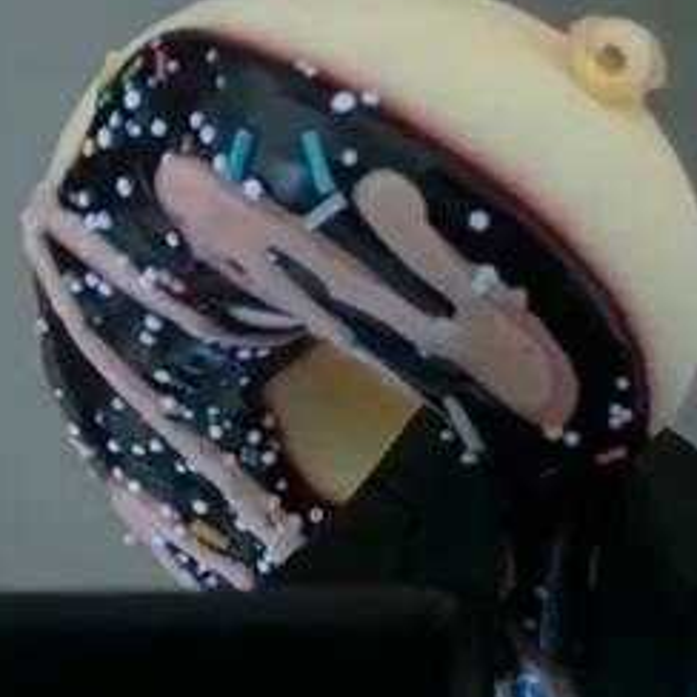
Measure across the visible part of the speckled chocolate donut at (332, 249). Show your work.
Actual span ≈ 6.9 cm
Edges: (29, 204), (690, 376)
Apparent span = √((690 - 29)² + (376 - 204)²) = 683 px
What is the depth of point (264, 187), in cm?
8.1
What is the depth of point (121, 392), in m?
0.103
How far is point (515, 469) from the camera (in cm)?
8.2
